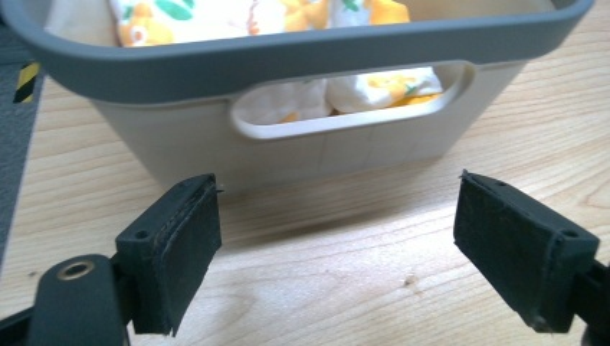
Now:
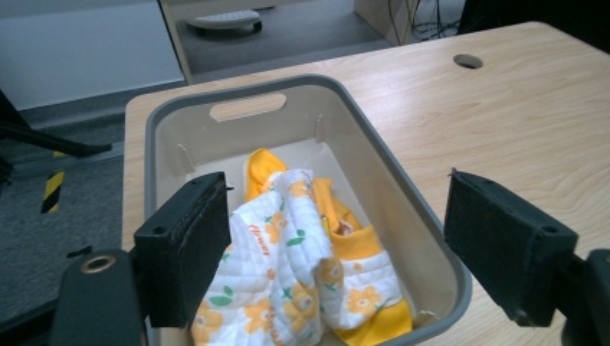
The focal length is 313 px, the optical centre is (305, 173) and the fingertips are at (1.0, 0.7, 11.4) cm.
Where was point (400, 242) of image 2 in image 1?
[444, 15]
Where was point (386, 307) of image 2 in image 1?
[417, 96]
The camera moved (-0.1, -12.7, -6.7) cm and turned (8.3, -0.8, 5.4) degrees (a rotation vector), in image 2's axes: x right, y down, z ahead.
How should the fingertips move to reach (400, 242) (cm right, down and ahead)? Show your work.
In image 1: (444, 15)
Lens distortion: small
With the camera's turn undone = (444, 15) rotated by (-8.3, 0.8, -5.4) degrees = (428, 56)
Disparity in y = 56 - 242 = -186 px
Pixels from centre = 56 - 173 = -117 px
Depth = (focal length · move down - pixels from centre · move ahead) / disparity = (313 · (-12.7) - (-117) · (-6.7)) / (-186) = (-3975.1 - 783.9) / (-186) = -4759 / (-186) = 25.6 cm
Right of the camera = (x - centre x) · depth / focal length = (400 - 305) · 25.6 / 313 = 7.8 cm
Down from the camera = (y - centre y) · depth / focal length = (242 - 173) · 25.6 / 313 = 5.6 cm
From the fingertips = (right, down, depth) - fingertips = (7.8, 5.6, 25.6) - (1.0, 0.7, 11.4) = (6.8, 4.9, 14.2) cm
Would closing now pinch that exact spot? no
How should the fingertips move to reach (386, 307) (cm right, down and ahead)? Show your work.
In image 1: (417, 96)
Lens distortion: small
With the camera's turn undone = (417, 96) rotated by (-8.3, 0.8, -5.4) degrees = (413, 132)
Disparity in y = 132 - 307 = -175 px
Pixels from centre = 132 - 173 = -41 px
Depth = (focal length · move down - pixels from centre · move ahead) / disparity = (313 · (-12.7) - (-41) · (-6.7)) / (-175) = (-3975.1 - 274.7) / (-175) = -4249.8 / (-175) = 24.3 cm
Right of the camera = (x - centre x) · depth / focal length = (386 - 305) · 24.3 / 313 = 6.3 cm
Down from the camera = (y - centre y) · depth / focal length = (307 - 173) · 24.3 / 313 = 10.4 cm
From the fingertips = (right, down, depth) - fingertips = (6.3, 10.4, 24.3) - (1.0, 0.7, 11.4) = (5.3, 9.7, 12.9) cm
Would closing now pinch that exact spot? no
